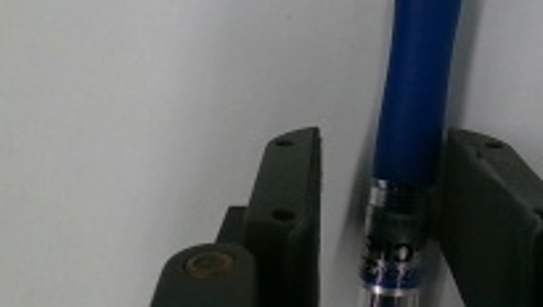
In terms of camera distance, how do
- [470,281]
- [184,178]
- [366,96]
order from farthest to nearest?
[184,178], [366,96], [470,281]

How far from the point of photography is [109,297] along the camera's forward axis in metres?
0.147

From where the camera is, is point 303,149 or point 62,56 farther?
point 62,56

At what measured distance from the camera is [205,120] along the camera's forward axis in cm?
13.0

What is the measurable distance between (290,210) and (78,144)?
0.279 feet

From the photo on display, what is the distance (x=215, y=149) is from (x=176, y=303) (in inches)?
2.59

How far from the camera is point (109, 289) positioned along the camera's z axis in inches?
5.76

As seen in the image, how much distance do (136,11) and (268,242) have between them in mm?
80

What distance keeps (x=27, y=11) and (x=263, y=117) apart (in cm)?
6.9

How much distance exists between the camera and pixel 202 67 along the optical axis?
129 millimetres

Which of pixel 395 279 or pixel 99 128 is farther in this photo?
pixel 99 128

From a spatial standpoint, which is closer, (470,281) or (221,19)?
(470,281)

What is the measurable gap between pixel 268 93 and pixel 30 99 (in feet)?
0.217

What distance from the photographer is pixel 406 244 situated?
0.101 meters

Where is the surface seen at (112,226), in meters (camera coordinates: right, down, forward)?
(-0.038, 0.018, 0.144)

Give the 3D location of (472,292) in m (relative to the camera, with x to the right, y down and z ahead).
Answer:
(0.030, 0.021, 0.083)

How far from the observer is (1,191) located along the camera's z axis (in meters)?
0.159

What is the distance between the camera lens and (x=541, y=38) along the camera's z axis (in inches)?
3.83

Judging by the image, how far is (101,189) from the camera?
0.474ft

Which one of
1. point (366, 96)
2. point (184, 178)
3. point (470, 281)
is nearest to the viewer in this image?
point (470, 281)

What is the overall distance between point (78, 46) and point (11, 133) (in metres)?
0.031

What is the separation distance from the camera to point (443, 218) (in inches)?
4.08

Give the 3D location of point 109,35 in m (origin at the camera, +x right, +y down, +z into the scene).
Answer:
(-0.037, -0.027, 0.139)
